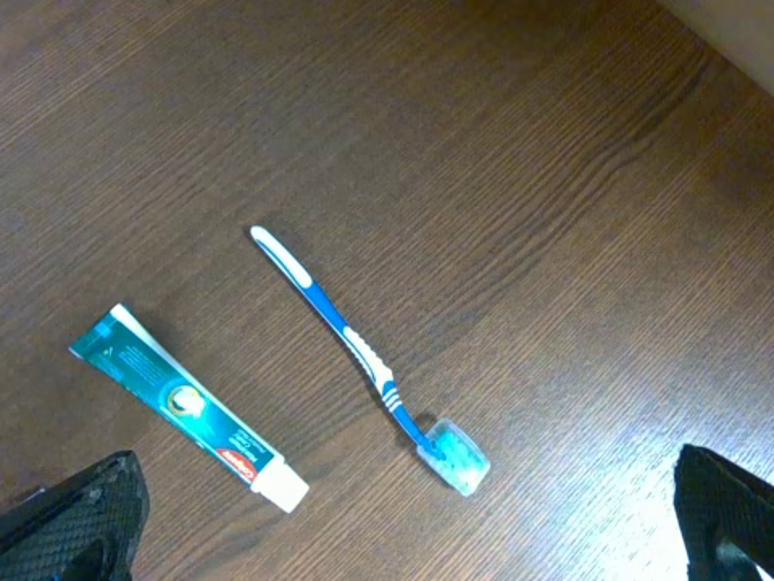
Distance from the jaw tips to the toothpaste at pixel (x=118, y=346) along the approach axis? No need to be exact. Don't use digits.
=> seventeen centimetres
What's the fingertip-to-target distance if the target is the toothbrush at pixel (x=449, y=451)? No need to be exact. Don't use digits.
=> nineteen centimetres
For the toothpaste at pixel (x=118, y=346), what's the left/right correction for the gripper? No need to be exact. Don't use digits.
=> fifteen centimetres left
